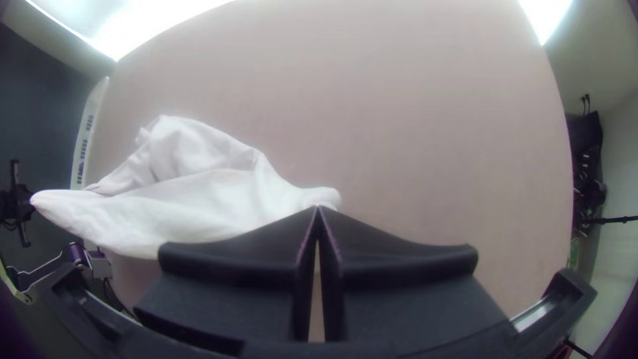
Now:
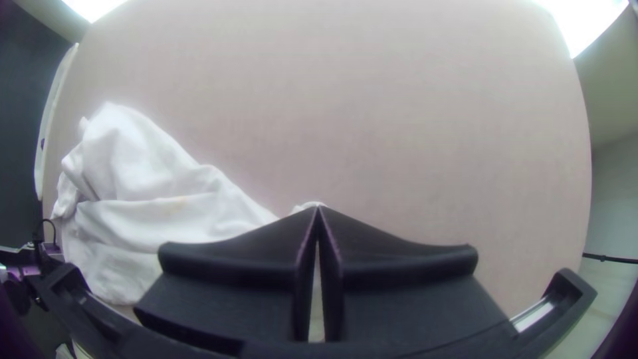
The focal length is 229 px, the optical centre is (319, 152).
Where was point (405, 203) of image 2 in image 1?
[389, 149]
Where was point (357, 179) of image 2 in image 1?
[355, 137]
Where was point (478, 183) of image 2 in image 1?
[444, 130]
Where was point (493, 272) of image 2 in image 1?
[475, 199]
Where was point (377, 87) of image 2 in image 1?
[362, 78]
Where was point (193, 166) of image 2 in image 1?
[243, 149]
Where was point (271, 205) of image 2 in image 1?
[300, 163]
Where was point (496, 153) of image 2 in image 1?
[456, 109]
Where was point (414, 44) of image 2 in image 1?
[385, 45]
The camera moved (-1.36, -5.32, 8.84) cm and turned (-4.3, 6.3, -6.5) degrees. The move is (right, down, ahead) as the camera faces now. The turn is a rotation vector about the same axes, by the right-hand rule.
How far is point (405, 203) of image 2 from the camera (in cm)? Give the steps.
Match in image 1: (389, 149)
Lens distortion: small
Corrected for the turn = (389, 149) rotated by (4.3, -6.3, 6.5) degrees = (363, 138)
Shift in y = 138 − 203 = -65 px
Pixels from centre = 138 − 152 = -14 px
Depth = (focal length × move down − pixels from centre × move ahead) / shift = (229 × (-5.32) − (-14) × 8.84) / (-65) = (-1218.28 − (-123.76)) / (-65) = -1094.52 / (-65) = 16.8 cm
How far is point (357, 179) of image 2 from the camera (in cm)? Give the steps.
Match in image 1: (355, 137)
Lens distortion: small
Corrected for the turn = (355, 137) rotated by (4.3, -6.3, 6.5) degrees = (332, 123)
Shift in y = 123 − 179 = -56 px
Pixels from centre = 123 − 152 = -29 px
Depth = (focal length × move down − pixels from centre × move ahead) / shift = (229 × (-5.32) − (-29) × 8.84) / (-56) = (-1218.28 − (-256.36)) / (-56) = -961.92 / (-56) = 17.2 cm
